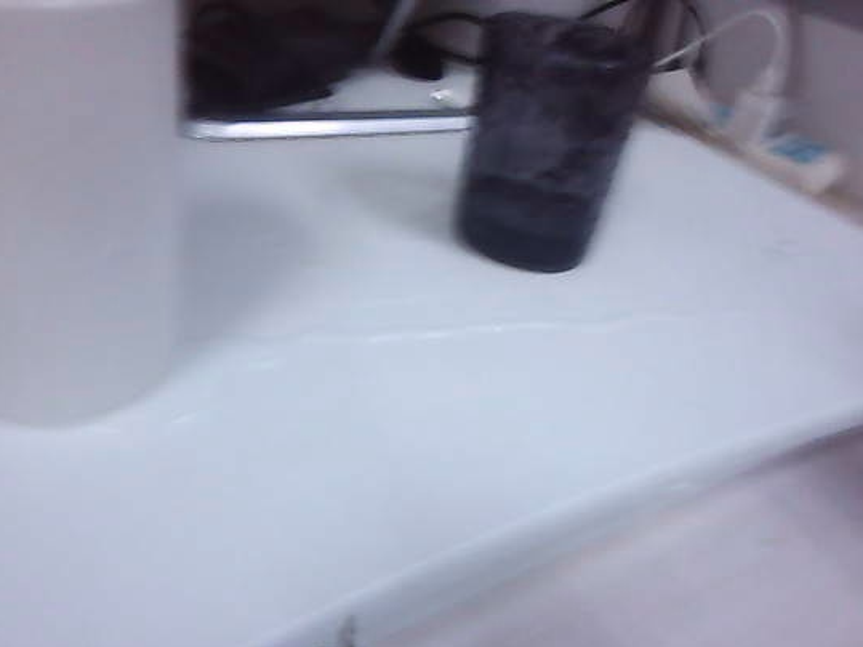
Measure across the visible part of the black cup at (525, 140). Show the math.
Actual size ≈ 6.6 cm
Edge pixels: (474, 132), (619, 155)
Size in pixels = sqrt((619 - 474)^2 + (155 - 132)^2) = 147 px
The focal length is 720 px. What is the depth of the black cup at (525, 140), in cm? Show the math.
Distance = focal length * actual size / size in pixels = 720 * 6.6 / 147 = 32.3 cm
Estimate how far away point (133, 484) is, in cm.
21.3
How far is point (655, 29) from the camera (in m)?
0.75
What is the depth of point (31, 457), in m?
0.21
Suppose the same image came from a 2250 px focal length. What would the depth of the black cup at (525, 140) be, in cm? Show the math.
Distance = focal length * actual size / size in pixels = 2250 * 6.6 / 147 = 101.0 cm
